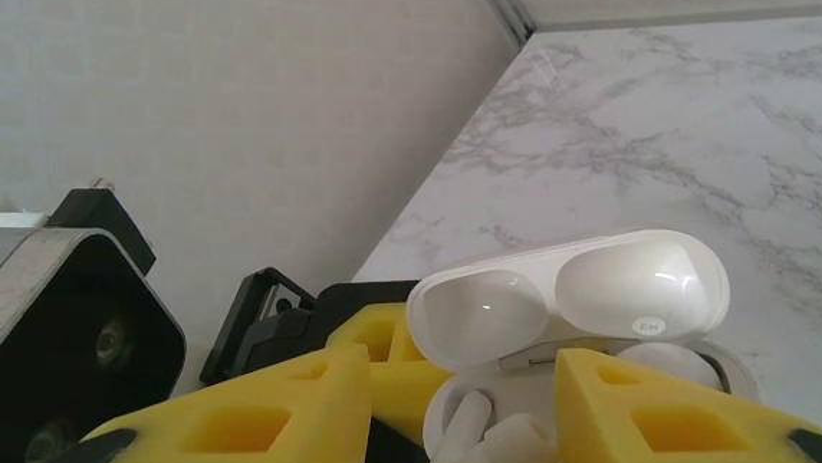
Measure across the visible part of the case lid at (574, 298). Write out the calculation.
Actual size ≈ 6.2 cm
Opposite edges: (408, 324), (726, 275)
Size in the image = √((726 − 408)² + (324 − 275)²) = 322 px
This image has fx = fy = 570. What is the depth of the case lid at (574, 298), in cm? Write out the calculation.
Depth = focal length × actual size ÷ size in the image = 570 × 6.2 ÷ 322 = 11.0 cm
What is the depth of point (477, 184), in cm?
68.9
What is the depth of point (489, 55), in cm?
89.7
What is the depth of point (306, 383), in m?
0.075
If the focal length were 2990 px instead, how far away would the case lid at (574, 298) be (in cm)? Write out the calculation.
Depth = focal length × actual size ÷ size in the image = 2990 × 6.2 ÷ 322 = 57.6 cm
